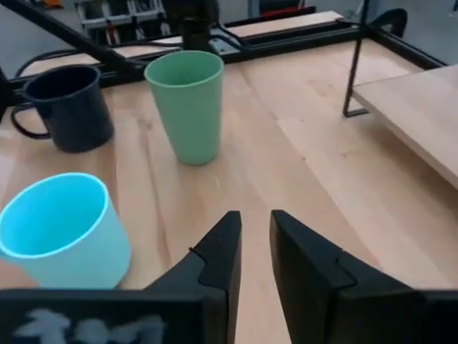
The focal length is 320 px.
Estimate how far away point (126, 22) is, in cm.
196.3
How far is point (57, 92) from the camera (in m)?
0.451
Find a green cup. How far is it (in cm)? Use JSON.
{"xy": [184, 74], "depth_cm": 38.6}
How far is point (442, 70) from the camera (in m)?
0.456
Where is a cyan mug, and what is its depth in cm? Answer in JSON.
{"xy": [55, 234], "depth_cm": 29.9}
